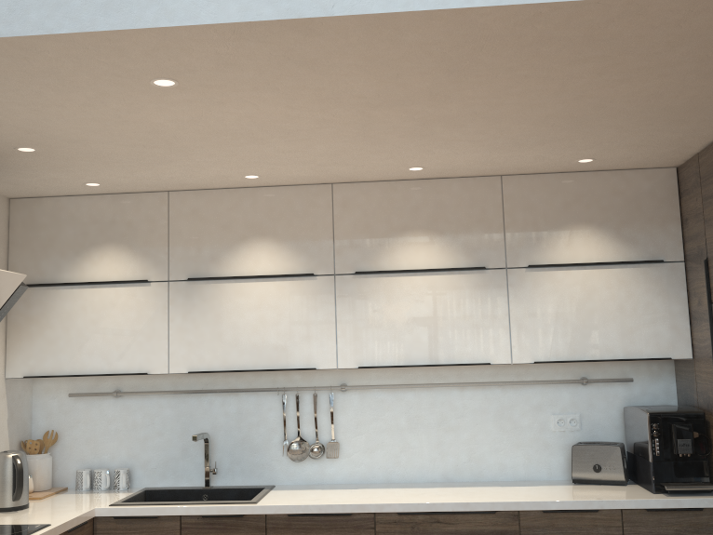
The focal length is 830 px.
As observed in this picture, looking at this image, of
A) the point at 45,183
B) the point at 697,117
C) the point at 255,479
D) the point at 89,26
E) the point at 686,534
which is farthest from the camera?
the point at 255,479

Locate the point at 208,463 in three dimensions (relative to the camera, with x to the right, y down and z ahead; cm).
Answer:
(-78, 103, 434)

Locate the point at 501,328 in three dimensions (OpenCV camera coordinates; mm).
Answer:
(714, 302, 4091)

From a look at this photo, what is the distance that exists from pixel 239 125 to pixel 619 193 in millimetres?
2021

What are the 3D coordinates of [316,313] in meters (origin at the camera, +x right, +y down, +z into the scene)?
(-0.20, 0.23, 4.16)

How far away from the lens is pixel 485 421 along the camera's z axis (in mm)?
4362

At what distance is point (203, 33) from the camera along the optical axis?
223 cm

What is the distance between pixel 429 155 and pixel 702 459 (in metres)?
1.87

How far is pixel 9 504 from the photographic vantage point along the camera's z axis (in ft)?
12.5

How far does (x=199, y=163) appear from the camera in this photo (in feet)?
12.2

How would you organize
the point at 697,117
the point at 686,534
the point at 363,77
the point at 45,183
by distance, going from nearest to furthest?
the point at 363,77, the point at 697,117, the point at 686,534, the point at 45,183

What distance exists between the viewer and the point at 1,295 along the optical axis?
357cm

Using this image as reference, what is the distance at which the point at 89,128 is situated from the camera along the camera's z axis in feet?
10.2

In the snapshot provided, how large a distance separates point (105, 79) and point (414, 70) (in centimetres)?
97

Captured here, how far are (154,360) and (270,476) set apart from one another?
0.88 meters

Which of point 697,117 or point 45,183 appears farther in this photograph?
point 45,183

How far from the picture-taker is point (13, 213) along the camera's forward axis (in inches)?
171

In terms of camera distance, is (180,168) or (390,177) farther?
(390,177)

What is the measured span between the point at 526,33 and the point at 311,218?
81.7 inches

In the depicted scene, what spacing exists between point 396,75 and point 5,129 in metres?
1.53

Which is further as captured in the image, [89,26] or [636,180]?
[636,180]

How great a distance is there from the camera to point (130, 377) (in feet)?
14.8

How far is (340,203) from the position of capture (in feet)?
13.8
